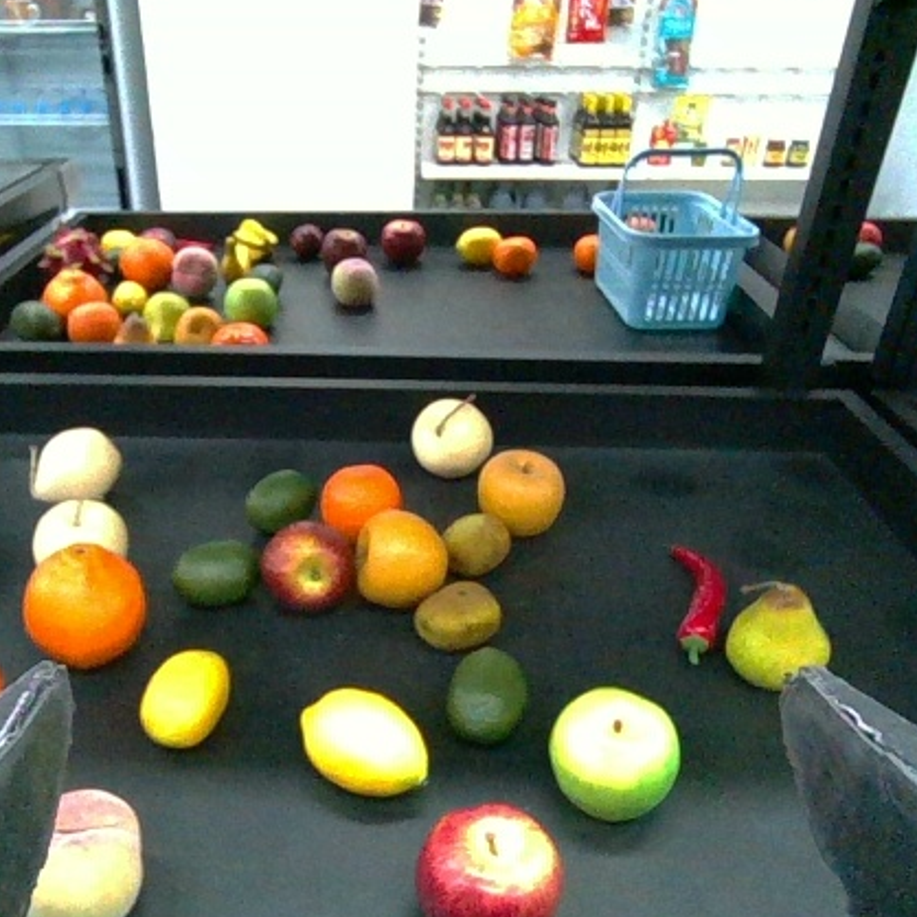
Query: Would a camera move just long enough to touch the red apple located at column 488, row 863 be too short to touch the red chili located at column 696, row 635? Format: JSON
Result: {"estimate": "yes"}
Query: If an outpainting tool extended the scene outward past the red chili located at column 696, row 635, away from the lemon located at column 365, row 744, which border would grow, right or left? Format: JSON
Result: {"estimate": "right"}
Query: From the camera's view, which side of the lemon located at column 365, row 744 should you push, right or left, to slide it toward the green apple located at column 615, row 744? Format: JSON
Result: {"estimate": "left"}
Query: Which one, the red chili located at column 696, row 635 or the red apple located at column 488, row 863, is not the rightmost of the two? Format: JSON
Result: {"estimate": "the red apple"}
